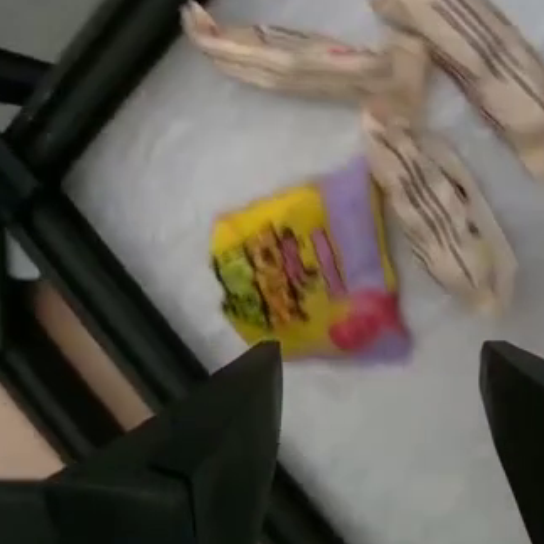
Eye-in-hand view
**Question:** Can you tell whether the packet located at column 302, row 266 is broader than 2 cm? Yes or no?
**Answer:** yes

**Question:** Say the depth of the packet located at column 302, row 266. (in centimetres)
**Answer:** 17.8 cm

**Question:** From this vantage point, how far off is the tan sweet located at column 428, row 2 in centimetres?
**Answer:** 15.8 cm

